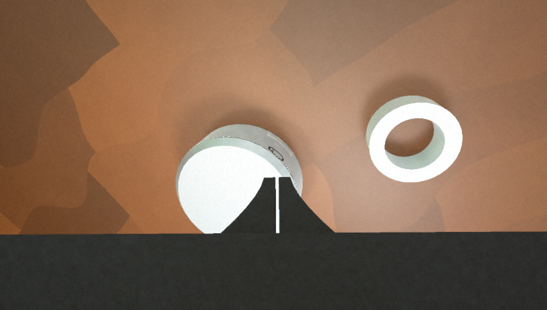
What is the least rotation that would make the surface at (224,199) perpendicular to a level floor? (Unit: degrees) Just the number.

90

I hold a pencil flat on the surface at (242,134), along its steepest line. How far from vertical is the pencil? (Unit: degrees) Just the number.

0

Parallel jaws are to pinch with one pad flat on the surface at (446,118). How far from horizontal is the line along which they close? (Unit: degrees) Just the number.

90

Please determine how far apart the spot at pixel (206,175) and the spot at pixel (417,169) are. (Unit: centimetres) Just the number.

13

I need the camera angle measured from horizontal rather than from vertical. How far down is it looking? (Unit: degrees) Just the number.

63

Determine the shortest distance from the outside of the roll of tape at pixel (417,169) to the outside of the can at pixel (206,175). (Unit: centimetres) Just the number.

5

